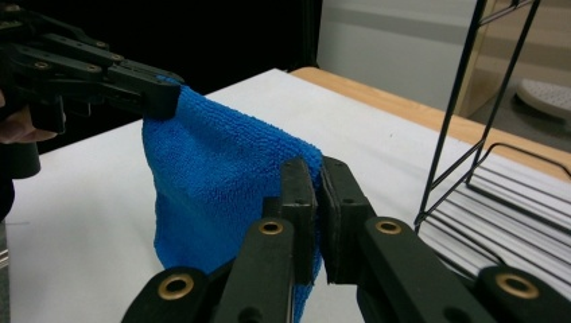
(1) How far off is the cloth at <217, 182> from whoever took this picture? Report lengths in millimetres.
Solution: ~148 mm.
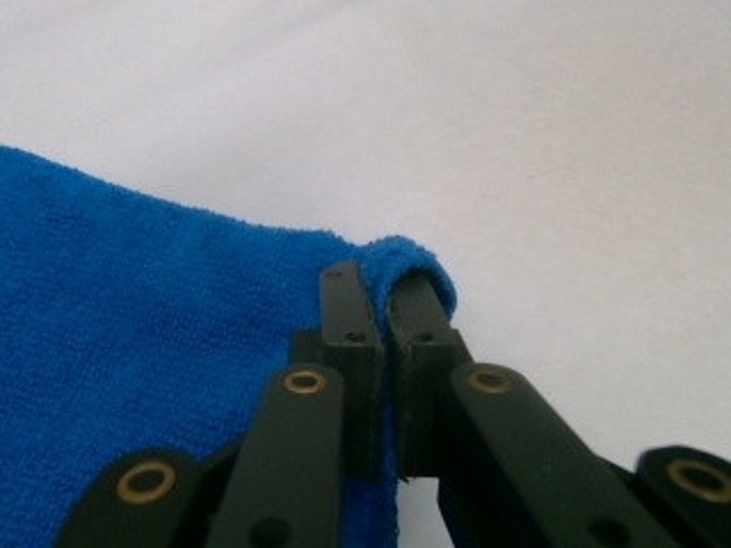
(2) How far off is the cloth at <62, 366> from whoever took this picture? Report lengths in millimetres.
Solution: ~105 mm.
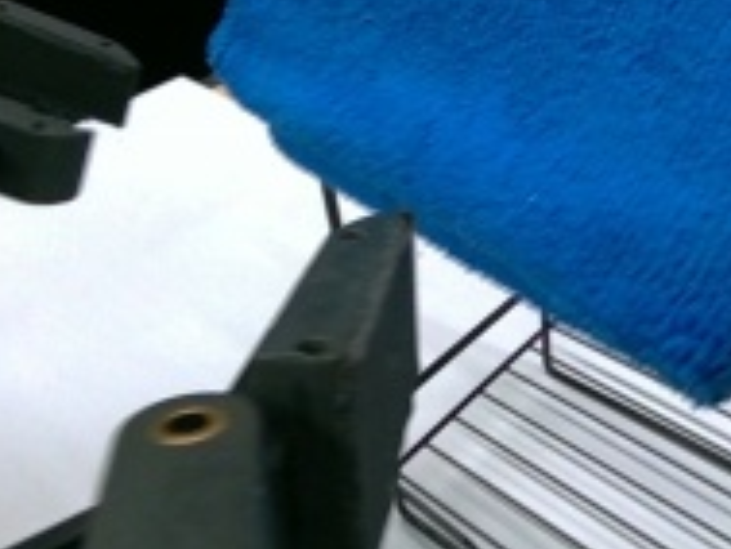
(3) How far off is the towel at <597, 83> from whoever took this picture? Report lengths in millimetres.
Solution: ~145 mm.
